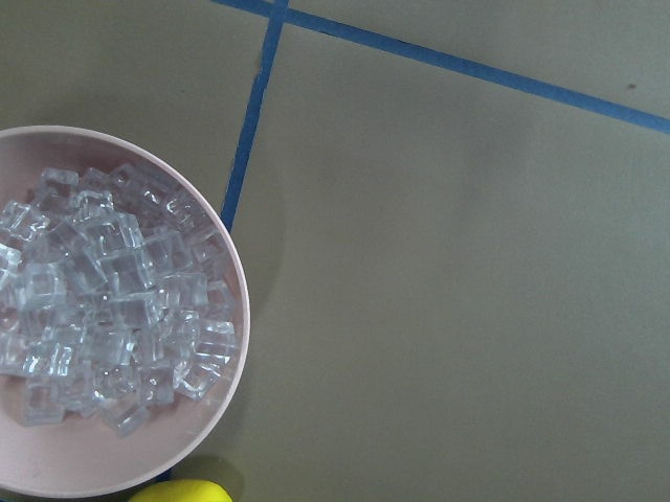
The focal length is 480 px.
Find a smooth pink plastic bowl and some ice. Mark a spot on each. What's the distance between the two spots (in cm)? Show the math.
Smooth pink plastic bowl: pixel (70, 459), depth ≈ 29.3 cm
Ice: pixel (182, 290), depth ≈ 29.5 cm
Offset across the image ≈ 12.3 cm
Depth offset = 29.5 - 29.3 = 0.2 cm
Distance = sqrt(offset across the image^2 + depth offset^2) = sqrt(12.3^2 + 0.2^2) = 12.3 cm
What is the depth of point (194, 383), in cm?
30.0
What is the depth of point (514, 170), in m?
0.356
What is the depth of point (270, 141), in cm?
34.7
